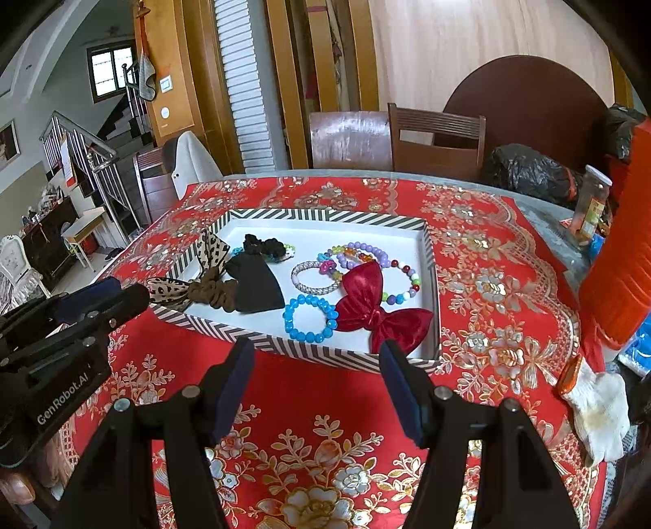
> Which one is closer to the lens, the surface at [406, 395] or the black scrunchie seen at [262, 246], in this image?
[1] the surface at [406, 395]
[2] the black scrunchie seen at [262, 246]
[1]
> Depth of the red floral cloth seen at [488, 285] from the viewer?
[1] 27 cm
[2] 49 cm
[1]
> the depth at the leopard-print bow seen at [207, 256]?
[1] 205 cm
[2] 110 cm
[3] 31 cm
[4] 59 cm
[3]
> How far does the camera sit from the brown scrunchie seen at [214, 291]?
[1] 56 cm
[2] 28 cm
[2]
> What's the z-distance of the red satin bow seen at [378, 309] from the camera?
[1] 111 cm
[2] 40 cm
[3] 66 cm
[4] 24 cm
[4]
